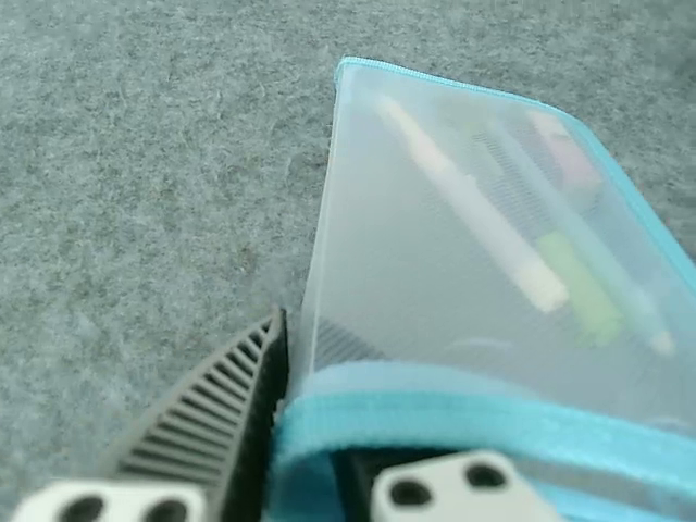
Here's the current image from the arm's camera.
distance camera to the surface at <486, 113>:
22.6 cm
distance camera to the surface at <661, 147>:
22.4 cm
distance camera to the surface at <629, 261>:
19.0 cm
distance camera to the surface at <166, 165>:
21.5 cm
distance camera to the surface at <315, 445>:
8.5 cm
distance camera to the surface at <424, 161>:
20.6 cm
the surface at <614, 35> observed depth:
25.6 cm
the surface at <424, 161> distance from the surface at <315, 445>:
14.7 cm
